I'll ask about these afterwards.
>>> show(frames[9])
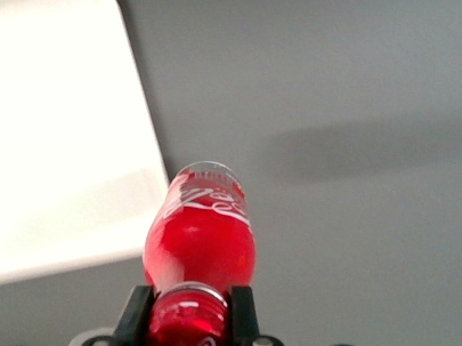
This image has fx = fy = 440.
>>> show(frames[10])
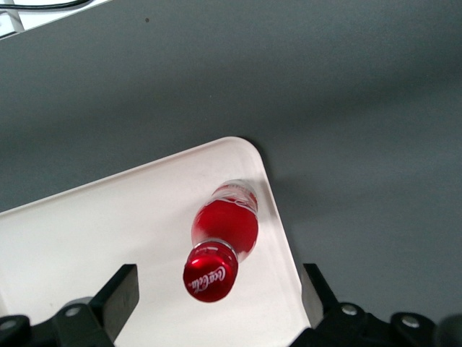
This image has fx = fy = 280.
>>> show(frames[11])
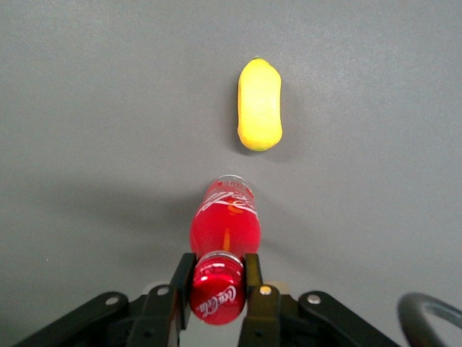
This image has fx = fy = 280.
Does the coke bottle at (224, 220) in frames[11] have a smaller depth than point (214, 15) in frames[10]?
Yes
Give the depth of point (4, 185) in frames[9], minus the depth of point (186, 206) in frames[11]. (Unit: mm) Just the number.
113
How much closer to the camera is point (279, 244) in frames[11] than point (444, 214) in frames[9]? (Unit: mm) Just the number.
146
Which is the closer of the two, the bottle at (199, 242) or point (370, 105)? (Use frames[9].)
bottle at (199, 242)
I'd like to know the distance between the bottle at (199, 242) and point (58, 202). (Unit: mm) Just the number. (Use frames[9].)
298
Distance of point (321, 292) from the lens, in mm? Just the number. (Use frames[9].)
483
